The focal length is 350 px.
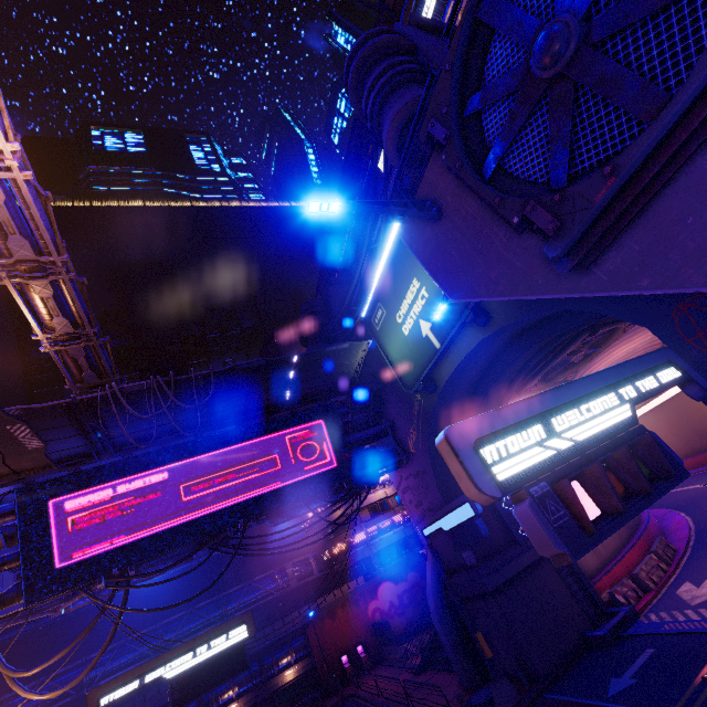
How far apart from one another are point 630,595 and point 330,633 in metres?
26.1

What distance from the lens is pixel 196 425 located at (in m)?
17.4

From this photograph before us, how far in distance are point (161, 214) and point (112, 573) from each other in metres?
73.9

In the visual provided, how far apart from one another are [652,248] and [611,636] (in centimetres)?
1839

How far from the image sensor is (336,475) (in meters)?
18.9

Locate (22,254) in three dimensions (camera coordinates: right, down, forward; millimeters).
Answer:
(-14807, -4425, 15820)

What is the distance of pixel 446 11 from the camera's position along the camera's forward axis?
29.5m

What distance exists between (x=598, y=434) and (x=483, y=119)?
5697mm

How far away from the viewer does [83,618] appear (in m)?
38.0

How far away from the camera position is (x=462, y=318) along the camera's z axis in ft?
46.6

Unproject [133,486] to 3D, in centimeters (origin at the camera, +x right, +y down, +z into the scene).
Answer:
(-967, 584, 1552)

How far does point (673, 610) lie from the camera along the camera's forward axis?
49.6 ft

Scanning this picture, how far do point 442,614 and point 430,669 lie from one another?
817cm

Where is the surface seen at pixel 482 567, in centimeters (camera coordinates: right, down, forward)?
(628, 1043, 1725)

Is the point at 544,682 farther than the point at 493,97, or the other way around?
the point at 544,682

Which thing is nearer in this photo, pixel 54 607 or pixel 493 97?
pixel 493 97

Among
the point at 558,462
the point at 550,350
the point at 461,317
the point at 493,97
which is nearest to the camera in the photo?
the point at 558,462

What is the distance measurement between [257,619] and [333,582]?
24.7 feet

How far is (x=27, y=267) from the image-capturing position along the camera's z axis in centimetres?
1656

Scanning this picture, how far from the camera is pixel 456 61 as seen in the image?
6.20 meters

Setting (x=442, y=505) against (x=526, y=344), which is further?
(x=442, y=505)

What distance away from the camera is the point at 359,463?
2038 centimetres

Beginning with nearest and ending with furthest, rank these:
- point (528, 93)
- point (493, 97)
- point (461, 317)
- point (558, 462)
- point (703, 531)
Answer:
point (558, 462) → point (528, 93) → point (493, 97) → point (461, 317) → point (703, 531)
